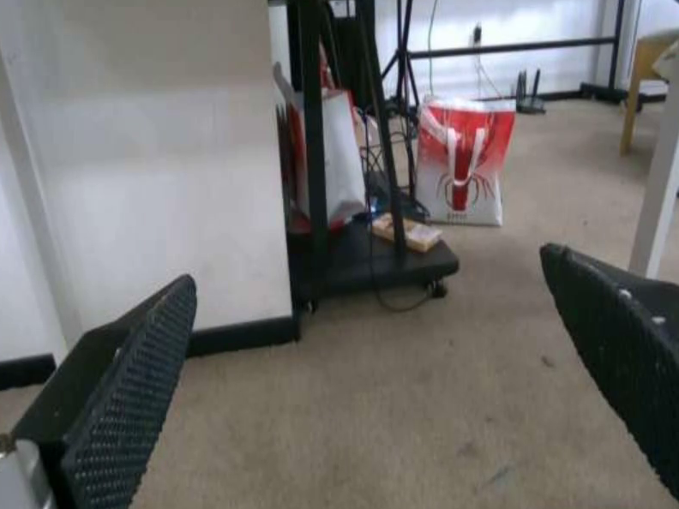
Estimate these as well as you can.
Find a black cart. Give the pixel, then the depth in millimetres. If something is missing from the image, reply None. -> x=366, y=250, 1092 millimeters
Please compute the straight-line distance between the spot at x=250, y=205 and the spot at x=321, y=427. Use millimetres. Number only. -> 349
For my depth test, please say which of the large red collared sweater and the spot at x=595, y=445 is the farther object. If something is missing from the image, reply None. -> None
